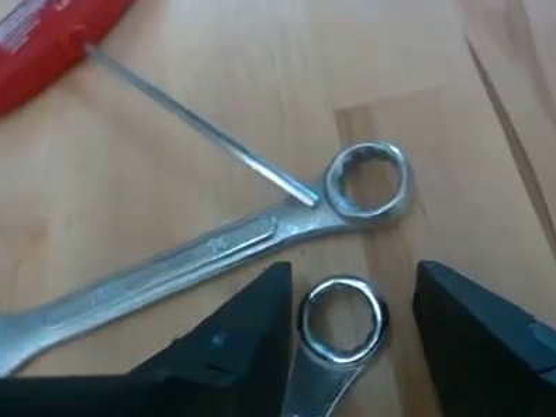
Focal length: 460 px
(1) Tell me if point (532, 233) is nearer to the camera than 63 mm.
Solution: no
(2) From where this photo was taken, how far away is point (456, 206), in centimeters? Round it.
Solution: ~10 cm
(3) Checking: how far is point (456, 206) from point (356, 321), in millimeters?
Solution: ~34 mm
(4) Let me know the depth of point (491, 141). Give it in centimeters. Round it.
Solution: ~10 cm
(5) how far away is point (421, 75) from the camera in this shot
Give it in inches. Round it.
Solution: ~5 in
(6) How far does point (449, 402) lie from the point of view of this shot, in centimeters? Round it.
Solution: ~8 cm
